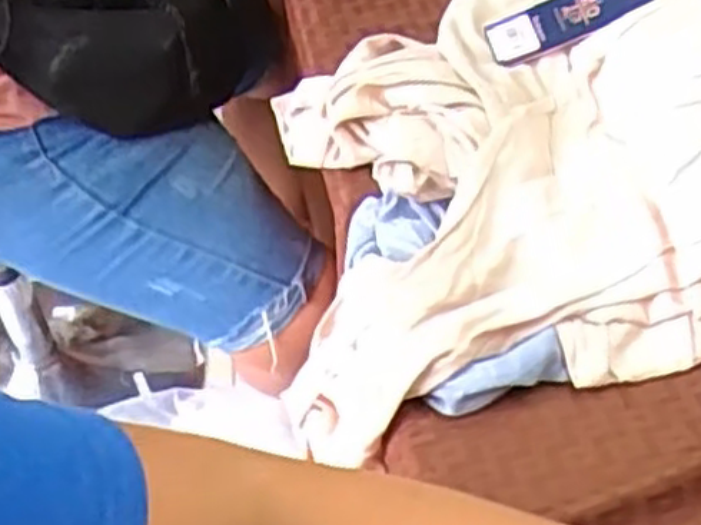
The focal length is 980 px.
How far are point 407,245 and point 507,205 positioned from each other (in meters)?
0.066

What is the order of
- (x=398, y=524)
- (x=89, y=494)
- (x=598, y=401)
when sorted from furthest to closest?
(x=598, y=401)
(x=398, y=524)
(x=89, y=494)

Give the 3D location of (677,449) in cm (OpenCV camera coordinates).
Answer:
(17.2, 9.9, 50.5)

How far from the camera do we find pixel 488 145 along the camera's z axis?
59.9 cm

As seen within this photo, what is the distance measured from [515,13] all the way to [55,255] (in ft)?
1.426

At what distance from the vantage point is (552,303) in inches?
21.32

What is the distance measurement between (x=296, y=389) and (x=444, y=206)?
14.3 centimetres

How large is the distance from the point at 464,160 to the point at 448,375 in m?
0.141

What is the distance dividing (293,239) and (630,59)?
13.87 inches

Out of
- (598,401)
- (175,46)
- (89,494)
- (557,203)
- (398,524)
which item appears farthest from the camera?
(175,46)

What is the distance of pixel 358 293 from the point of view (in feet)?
1.835

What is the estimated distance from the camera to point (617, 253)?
1.831 feet

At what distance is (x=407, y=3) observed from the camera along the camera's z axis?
2.439 feet

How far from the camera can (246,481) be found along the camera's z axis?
334 mm

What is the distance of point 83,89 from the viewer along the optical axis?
0.806 meters

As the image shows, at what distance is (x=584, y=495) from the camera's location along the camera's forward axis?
1.582 ft

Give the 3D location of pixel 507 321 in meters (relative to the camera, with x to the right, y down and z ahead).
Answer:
(0.087, 0.032, 0.537)

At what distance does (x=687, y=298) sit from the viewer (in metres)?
0.535

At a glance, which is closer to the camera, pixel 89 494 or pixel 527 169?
pixel 89 494

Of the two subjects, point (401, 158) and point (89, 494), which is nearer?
point (89, 494)

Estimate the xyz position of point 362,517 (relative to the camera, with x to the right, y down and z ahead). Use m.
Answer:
(0.005, 0.087, 0.340)

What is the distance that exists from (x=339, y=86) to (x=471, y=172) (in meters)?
0.113

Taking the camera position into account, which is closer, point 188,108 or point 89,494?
point 89,494
